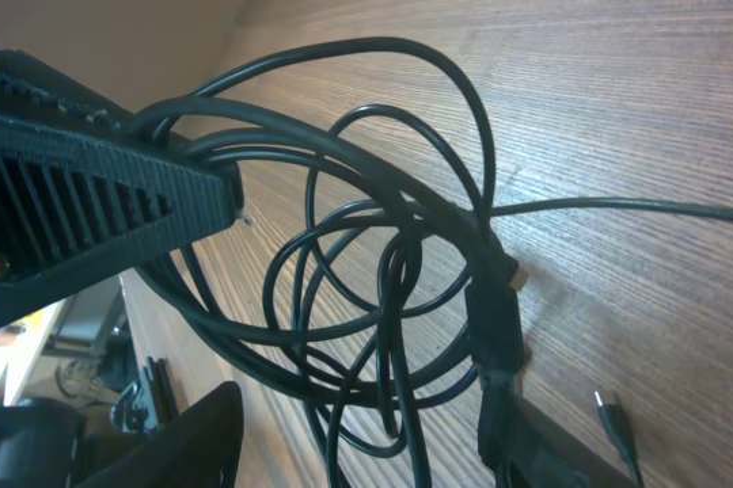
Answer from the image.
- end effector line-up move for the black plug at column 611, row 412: right: 103 mm, then down: 71 mm
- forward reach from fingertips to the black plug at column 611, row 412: 67 mm
